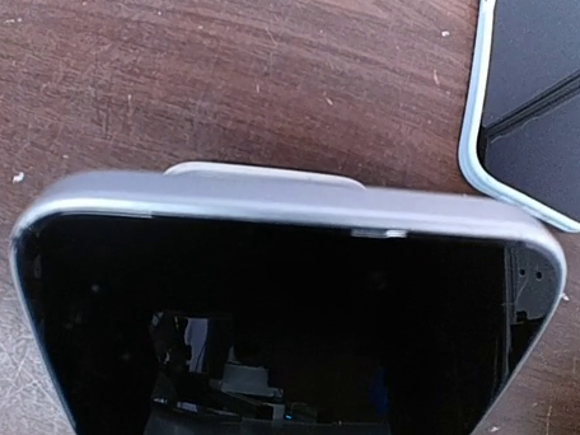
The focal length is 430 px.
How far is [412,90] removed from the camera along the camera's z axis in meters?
0.162

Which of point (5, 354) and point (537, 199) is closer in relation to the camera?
point (5, 354)

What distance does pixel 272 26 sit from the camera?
6.15 inches

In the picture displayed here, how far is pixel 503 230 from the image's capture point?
4.6 cm

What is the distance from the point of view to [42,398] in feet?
0.403

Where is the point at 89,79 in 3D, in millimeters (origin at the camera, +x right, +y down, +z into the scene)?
(-73, -51, 141)

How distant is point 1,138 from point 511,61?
0.681ft

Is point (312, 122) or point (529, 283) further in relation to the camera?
point (312, 122)

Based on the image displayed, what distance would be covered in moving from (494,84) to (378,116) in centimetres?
5.3

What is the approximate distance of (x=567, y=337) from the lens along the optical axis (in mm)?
160

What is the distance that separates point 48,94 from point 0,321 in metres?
0.084

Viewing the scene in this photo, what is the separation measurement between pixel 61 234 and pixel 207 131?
4.24 inches

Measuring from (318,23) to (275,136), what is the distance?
0.172 ft

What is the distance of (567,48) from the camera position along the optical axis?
169mm

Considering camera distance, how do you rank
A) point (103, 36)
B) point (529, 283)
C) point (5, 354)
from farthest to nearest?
point (103, 36)
point (5, 354)
point (529, 283)

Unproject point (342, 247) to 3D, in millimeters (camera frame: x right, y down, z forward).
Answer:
(6, 3, 47)

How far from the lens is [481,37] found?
16.3cm

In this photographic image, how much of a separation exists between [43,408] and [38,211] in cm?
12.1

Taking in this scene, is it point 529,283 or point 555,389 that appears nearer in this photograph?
point 529,283

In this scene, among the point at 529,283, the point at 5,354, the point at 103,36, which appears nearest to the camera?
the point at 529,283

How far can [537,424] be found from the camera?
0.500ft

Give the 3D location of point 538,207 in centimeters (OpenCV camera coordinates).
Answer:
(9.9, -0.4, 15.2)

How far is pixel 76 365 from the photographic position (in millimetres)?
56
